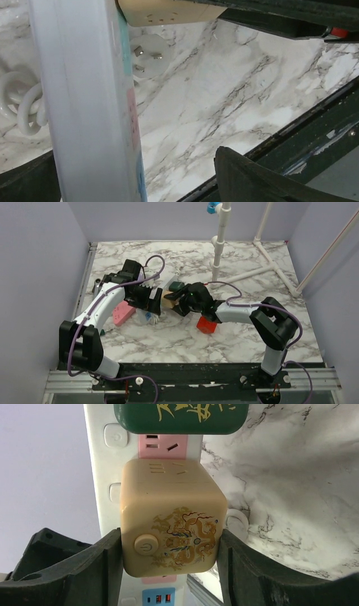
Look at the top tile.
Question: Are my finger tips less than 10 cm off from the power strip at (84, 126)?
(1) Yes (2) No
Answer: 1

